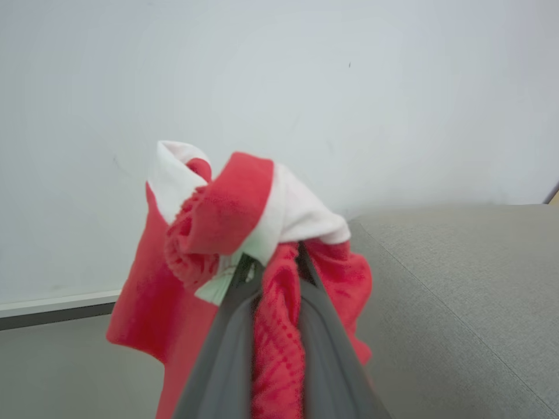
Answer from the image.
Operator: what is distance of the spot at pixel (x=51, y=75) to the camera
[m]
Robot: 0.373 m.
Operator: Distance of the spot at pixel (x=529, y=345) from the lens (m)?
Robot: 0.388 m.
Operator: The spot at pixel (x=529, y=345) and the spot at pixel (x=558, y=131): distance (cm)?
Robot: 109.8 cm.
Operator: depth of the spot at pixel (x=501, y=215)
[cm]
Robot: 71.7 cm.
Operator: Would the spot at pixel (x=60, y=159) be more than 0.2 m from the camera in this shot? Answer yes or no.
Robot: Yes.
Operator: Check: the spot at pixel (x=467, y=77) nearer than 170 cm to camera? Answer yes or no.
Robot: Yes.
